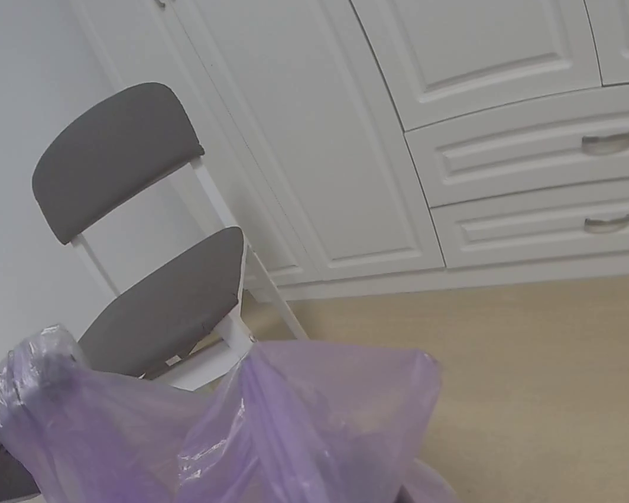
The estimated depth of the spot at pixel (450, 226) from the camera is 0.686 m.
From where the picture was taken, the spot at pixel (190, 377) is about 0.350 m away.
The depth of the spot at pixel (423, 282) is 0.834 m.
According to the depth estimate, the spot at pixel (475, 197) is 0.617 m from the camera.
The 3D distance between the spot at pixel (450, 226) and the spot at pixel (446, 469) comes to 0.523 m.
